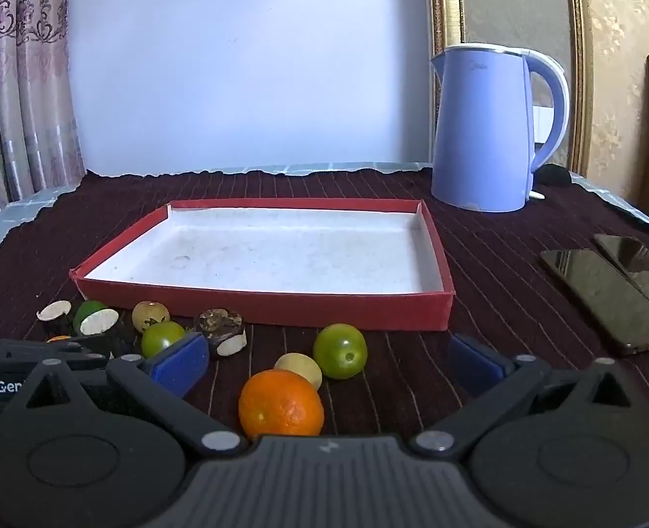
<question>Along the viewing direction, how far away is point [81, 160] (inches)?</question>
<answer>43.7 in</answer>
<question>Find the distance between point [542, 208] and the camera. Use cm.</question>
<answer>46.8 cm</answer>
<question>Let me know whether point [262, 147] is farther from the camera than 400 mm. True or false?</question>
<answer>true</answer>
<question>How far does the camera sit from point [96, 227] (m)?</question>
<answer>0.478 m</answer>
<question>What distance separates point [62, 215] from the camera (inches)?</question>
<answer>21.6 in</answer>
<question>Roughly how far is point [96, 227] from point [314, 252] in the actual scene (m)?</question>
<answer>0.357 m</answer>
